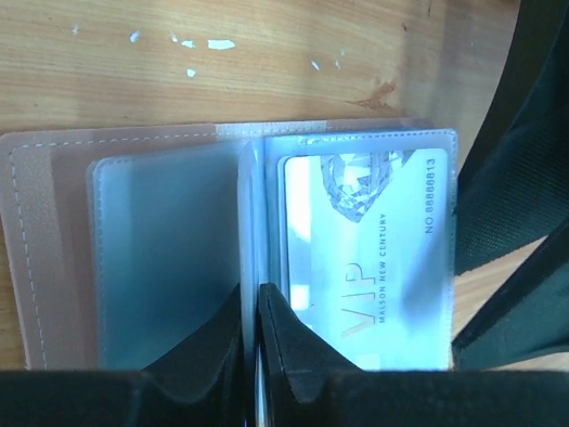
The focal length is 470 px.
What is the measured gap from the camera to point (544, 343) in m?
0.14

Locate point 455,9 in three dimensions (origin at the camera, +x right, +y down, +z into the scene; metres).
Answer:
(0.074, -0.089, 0.211)

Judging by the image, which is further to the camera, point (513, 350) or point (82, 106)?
point (513, 350)

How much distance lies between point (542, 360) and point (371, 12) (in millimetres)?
295

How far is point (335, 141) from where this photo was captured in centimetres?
15.0

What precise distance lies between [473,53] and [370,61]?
7.3 centimetres

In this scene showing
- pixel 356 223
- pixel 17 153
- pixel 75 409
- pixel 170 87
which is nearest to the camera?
pixel 75 409

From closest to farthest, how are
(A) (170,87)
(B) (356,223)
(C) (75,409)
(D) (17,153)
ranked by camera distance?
(C) (75,409)
(D) (17,153)
(A) (170,87)
(B) (356,223)

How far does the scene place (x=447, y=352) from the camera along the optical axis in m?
0.17

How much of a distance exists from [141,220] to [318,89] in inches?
3.08

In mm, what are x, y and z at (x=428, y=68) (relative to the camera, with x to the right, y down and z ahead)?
(60, -61, 204)

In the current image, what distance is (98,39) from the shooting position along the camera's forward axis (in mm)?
114

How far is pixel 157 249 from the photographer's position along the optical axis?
0.13 metres

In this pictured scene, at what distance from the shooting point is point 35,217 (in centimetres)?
10.9

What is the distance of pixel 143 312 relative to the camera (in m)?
0.13

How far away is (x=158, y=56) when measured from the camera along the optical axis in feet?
0.41

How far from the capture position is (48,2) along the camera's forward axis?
0.346 feet

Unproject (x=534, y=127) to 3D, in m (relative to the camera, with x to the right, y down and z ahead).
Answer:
(0.078, -0.027, 0.151)

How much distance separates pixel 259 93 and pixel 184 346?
86mm

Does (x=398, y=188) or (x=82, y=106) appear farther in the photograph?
(x=398, y=188)

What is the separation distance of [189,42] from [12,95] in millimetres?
49

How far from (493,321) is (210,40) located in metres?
0.11

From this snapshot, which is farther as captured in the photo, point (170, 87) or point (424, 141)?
point (424, 141)
